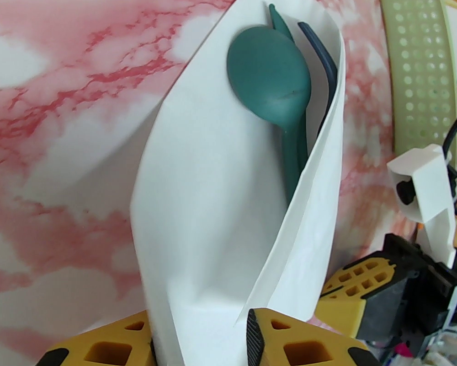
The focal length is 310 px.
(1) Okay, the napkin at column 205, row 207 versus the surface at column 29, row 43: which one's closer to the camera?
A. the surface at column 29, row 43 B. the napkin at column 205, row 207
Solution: A
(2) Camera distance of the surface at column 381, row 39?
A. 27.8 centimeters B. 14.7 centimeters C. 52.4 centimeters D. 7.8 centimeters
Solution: A
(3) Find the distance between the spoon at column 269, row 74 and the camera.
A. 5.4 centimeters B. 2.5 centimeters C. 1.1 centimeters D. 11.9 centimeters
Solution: D
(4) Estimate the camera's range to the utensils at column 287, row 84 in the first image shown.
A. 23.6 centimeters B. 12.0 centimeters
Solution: B
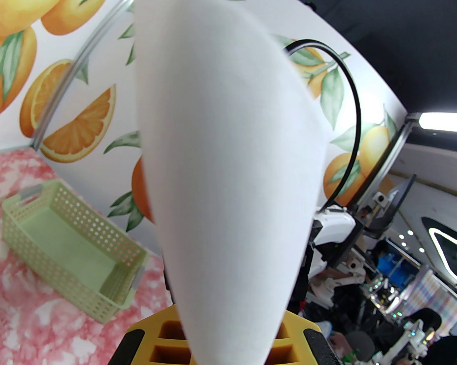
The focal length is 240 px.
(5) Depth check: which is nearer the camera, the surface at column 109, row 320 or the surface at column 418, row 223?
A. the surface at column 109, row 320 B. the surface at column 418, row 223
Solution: A
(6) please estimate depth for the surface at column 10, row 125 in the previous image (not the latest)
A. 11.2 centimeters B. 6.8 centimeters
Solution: B
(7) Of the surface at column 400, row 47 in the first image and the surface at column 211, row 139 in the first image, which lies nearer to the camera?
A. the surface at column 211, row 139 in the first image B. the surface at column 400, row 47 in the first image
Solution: A
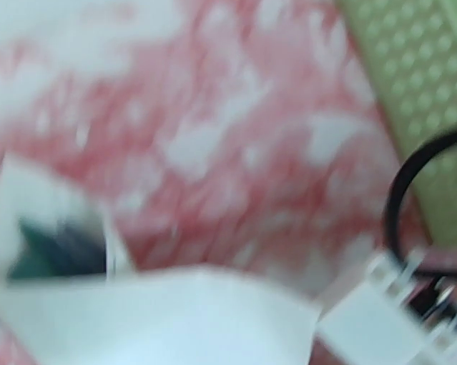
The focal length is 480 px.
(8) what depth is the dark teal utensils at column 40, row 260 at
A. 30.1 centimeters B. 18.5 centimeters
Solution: B
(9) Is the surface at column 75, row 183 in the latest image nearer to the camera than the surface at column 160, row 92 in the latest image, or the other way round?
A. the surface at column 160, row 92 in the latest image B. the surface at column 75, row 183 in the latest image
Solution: B
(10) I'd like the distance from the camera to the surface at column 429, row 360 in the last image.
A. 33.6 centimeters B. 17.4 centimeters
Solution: B
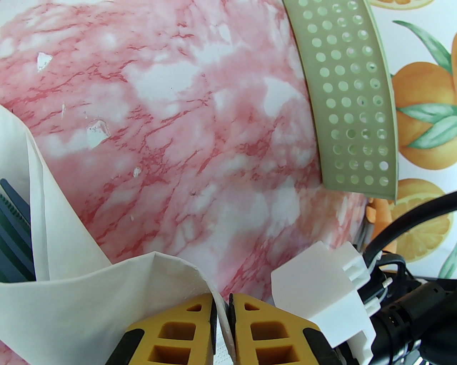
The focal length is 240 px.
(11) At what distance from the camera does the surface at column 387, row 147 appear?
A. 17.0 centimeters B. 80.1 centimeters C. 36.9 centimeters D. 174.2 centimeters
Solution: A
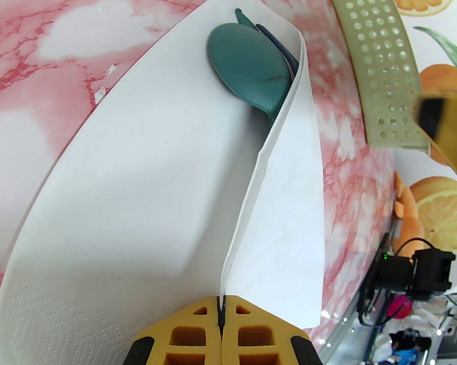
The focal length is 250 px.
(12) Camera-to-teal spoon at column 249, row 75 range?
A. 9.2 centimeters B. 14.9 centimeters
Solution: A
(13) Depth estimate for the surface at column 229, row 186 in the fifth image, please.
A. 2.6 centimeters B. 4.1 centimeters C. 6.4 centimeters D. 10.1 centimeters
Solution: D
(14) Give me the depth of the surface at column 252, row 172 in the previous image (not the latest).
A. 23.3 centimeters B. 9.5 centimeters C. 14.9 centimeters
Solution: C
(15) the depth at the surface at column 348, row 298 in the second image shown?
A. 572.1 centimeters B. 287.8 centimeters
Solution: B
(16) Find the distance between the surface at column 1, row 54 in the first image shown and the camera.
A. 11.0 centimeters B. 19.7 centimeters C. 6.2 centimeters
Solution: C
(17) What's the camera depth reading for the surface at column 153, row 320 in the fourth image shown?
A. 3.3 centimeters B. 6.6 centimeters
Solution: B
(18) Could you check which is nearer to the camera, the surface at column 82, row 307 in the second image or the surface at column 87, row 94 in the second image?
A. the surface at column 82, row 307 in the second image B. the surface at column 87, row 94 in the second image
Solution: A
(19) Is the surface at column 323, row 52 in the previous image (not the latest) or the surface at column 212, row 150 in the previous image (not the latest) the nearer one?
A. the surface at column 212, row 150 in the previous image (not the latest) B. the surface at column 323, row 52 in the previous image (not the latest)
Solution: A
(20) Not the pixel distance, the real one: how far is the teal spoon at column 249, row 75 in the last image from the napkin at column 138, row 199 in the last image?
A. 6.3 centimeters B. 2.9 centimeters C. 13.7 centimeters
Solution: A
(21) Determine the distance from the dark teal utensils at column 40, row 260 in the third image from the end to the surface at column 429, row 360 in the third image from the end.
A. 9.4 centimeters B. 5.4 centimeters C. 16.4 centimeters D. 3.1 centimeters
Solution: C
